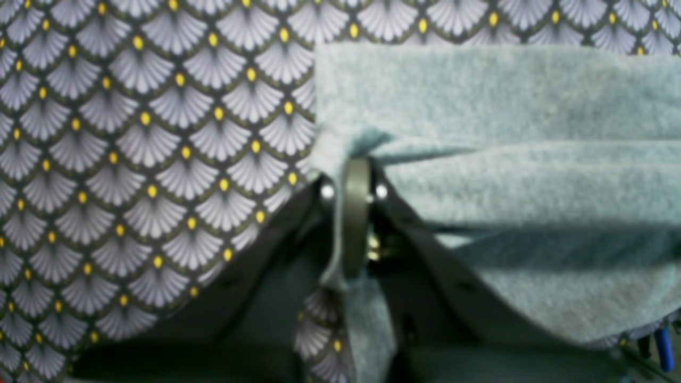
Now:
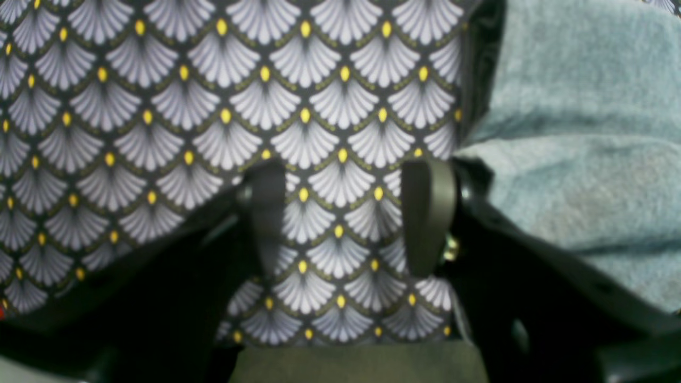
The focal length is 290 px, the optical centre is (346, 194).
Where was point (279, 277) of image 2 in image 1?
hidden
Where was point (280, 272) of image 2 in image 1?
hidden
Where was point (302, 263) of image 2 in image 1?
hidden
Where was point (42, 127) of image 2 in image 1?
out of view
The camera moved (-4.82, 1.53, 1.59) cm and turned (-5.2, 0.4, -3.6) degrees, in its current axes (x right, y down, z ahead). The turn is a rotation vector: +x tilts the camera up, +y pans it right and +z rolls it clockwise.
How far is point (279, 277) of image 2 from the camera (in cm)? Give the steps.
Match in image 1: hidden, so can't triangulate
Depth by eye ≈ 15.6 cm
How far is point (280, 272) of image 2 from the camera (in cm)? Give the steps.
Match in image 1: hidden, so can't triangulate
Depth by eye ≈ 15.6 cm
